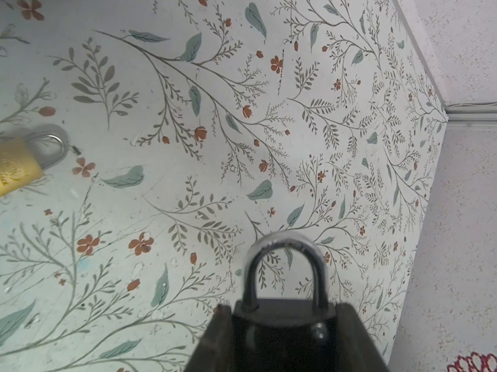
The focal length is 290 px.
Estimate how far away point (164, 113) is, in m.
0.233
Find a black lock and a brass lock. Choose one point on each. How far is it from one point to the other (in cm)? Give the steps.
Black lock: pixel (284, 331), depth: about 8.0 cm
Brass lock: pixel (6, 164), depth: about 16.4 cm
Offset across the image: about 16.0 cm
Depth offset = 16.4 - 8.0 = 8.4 cm
Total distance = sqrt(offset across the image^2 + depth offset^2) = sqrt(16.0^2 + 8.4^2) = 18.1 cm
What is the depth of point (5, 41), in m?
0.168
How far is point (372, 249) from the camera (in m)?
0.480
